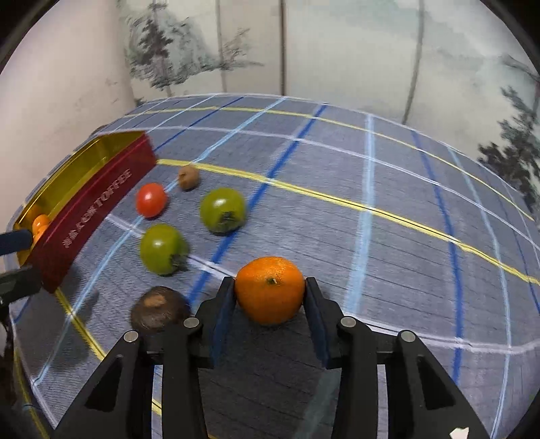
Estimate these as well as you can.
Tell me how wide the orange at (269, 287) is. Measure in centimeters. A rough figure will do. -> about 4 centimeters
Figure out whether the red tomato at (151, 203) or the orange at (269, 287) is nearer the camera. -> the orange
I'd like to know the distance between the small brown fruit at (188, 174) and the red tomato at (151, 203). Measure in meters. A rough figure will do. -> about 0.05 meters
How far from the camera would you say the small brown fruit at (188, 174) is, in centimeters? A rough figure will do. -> about 20 centimeters
